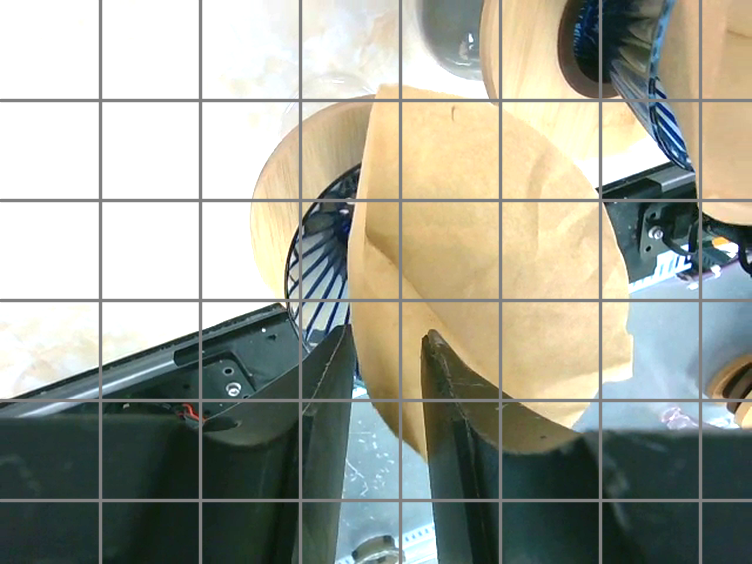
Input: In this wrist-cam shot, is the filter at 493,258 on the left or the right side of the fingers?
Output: right
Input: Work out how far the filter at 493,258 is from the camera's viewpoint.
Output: about 16.2 centimetres
